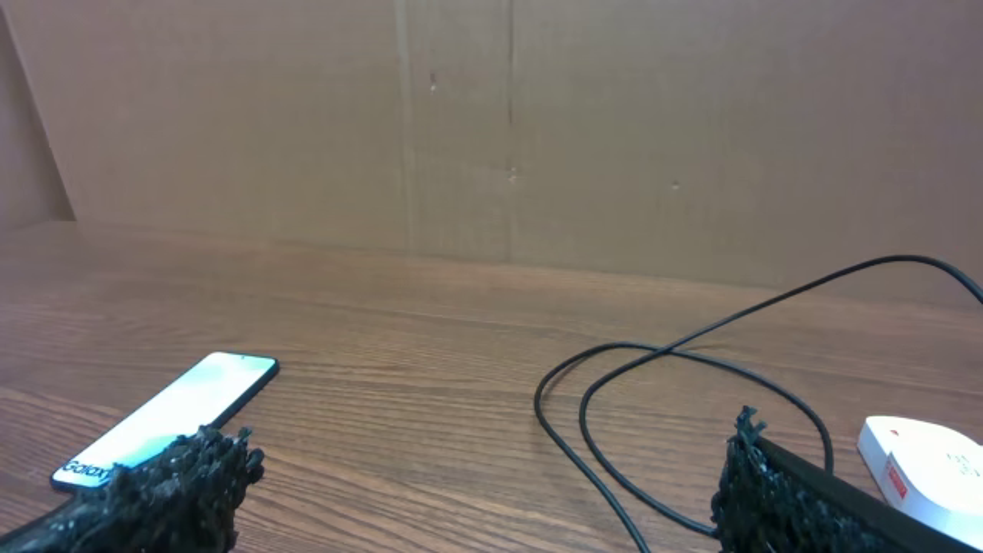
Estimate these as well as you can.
Are the gripper fingertips closer than 20 cm to the phone at 209,392? (Y/N)
=> N
